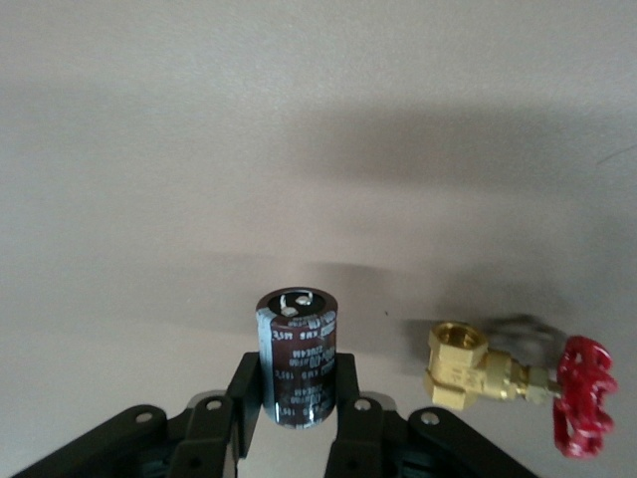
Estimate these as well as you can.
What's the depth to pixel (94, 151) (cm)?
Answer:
19.6 cm.
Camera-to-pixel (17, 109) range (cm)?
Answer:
19.5 cm.
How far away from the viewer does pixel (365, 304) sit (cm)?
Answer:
19.9 cm.
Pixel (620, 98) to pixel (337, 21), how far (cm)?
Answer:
11.9 cm.
